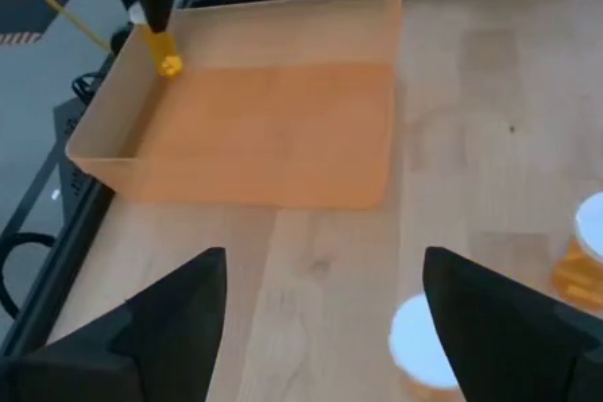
[request] For a two-finger grasp, how wide is the orange tray at <259, 130>? (Unit: cm) Leave out the unit.
[reply] 25.4
